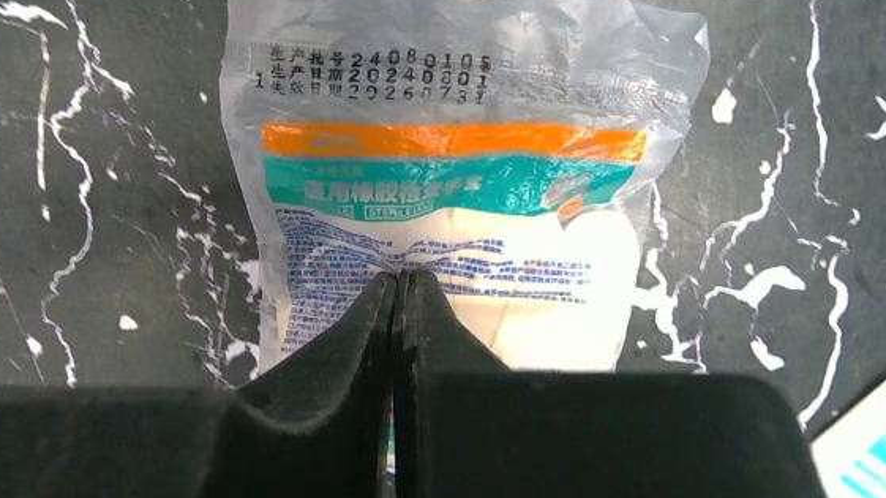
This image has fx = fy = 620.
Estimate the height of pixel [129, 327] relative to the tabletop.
It's 0.000 metres up.

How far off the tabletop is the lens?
It's 0.141 metres up.

